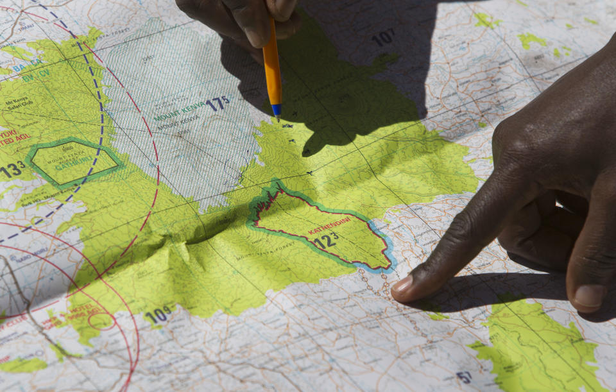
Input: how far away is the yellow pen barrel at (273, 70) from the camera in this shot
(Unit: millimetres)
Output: 391 mm.
